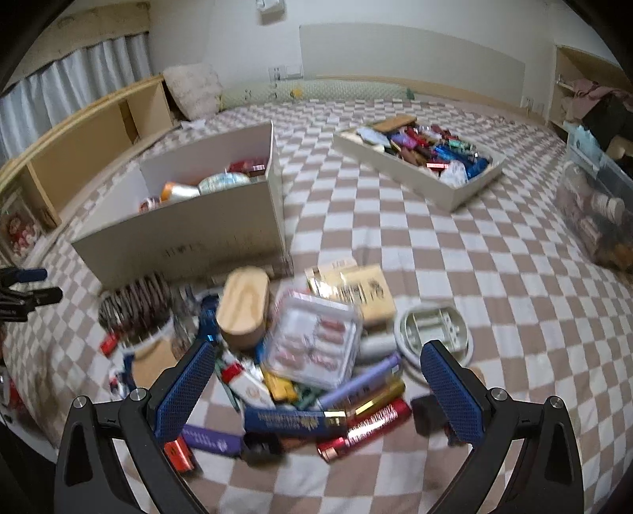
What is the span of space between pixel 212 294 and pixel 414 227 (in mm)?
278

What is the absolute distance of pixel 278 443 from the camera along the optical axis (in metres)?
0.147

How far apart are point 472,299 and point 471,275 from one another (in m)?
0.036

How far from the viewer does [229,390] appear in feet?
0.622

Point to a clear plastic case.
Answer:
(313,348)

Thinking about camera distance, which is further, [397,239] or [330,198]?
[330,198]

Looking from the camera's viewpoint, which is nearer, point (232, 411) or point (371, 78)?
point (232, 411)

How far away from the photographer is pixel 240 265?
10.67 inches

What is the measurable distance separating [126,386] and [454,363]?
30.1 cm

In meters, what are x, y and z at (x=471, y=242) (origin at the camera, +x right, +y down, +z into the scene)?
(0.212, -0.041, 0.291)

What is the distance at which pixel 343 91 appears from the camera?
0.850 metres

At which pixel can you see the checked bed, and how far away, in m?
(495,277), 0.246 m

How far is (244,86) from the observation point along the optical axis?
35.18 inches

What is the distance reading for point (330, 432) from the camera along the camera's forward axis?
153 millimetres

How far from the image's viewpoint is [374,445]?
15.5cm

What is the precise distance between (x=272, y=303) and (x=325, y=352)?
0.090 metres

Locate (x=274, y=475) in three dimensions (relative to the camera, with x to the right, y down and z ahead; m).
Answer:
(-0.035, 0.160, 0.141)

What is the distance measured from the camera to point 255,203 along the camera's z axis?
23.1cm
